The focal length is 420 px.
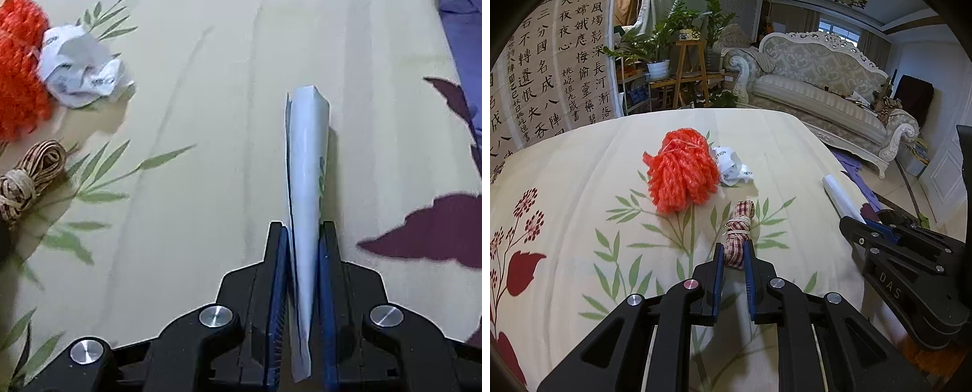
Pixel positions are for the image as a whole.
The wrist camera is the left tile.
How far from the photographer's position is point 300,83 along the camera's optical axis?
0.166m

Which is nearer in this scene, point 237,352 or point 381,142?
point 237,352

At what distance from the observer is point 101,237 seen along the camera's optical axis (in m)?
0.144

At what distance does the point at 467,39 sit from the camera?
102.8 cm

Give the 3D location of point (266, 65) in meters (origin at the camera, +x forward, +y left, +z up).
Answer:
(0.176, -0.010, 0.057)

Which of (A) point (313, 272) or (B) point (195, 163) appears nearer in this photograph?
(A) point (313, 272)

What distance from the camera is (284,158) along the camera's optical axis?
14.8cm

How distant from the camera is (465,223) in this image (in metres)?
0.122

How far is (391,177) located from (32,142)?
0.508ft

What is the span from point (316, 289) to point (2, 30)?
0.167 m

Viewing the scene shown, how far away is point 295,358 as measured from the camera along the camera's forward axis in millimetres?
108

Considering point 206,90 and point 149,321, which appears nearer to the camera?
point 149,321

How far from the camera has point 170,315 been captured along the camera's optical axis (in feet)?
0.409

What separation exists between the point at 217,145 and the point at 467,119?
99 mm

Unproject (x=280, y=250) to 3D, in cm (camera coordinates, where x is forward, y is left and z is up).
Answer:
(11.0, -1.0, -1.5)

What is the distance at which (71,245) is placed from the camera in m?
0.144

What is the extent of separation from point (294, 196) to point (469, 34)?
1.221m
